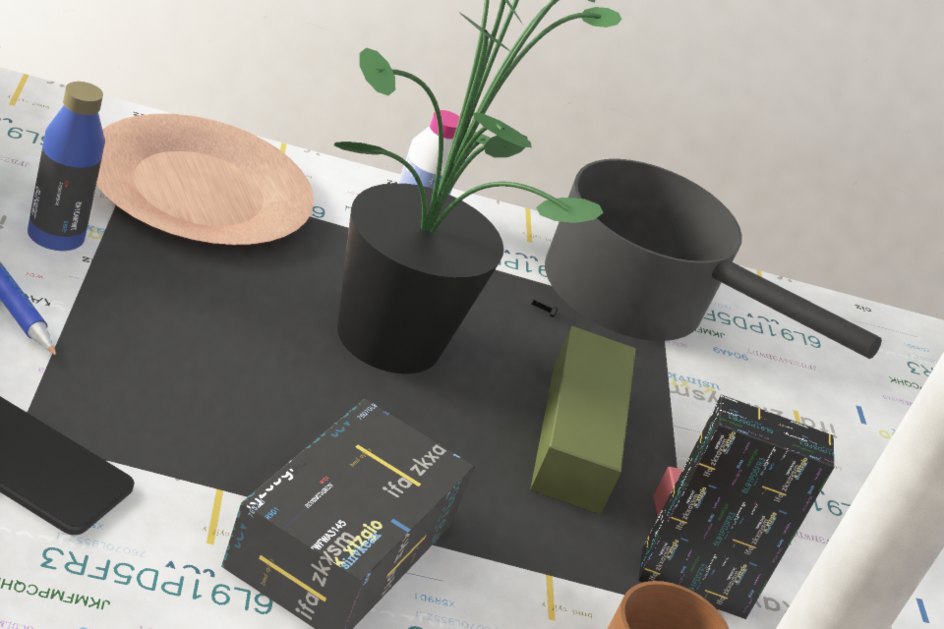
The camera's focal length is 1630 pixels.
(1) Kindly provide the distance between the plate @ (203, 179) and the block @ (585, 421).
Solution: Just about 0.45 m.
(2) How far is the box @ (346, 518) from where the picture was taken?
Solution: Roughly 1.12 m.
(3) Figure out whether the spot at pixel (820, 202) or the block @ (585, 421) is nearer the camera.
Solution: The nearer one is the block @ (585, 421).
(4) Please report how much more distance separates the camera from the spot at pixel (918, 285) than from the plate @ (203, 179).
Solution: Just about 0.50 m.
